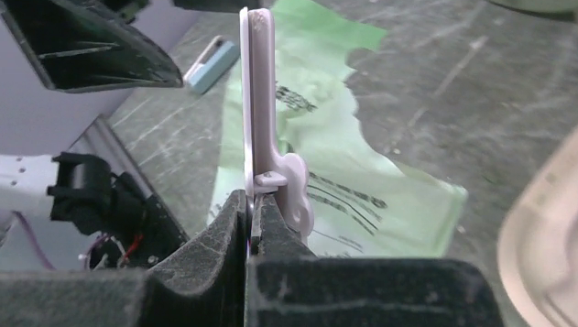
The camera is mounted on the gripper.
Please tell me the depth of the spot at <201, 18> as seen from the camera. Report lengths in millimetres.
772 mm
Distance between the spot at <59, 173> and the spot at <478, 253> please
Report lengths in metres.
0.469 m
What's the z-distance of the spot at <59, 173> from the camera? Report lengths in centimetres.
46.9 cm
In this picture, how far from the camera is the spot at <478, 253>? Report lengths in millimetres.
379 mm
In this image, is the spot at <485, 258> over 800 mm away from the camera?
no
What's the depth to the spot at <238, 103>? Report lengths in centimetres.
38.6 cm
